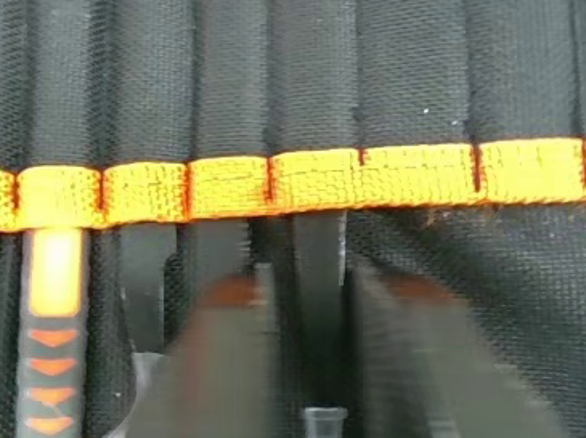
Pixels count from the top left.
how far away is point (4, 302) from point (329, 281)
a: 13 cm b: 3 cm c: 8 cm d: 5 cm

d: 5 cm

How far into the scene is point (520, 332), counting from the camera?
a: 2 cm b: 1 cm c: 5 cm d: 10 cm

d: 10 cm

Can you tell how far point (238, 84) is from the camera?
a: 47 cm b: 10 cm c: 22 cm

b: 10 cm

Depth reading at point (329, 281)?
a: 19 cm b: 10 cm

b: 10 cm

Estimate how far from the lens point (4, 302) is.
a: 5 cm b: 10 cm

b: 10 cm

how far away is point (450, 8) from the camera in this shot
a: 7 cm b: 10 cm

b: 10 cm

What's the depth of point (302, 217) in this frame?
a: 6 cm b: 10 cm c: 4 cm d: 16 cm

b: 10 cm

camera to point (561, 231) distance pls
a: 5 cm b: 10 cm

b: 10 cm

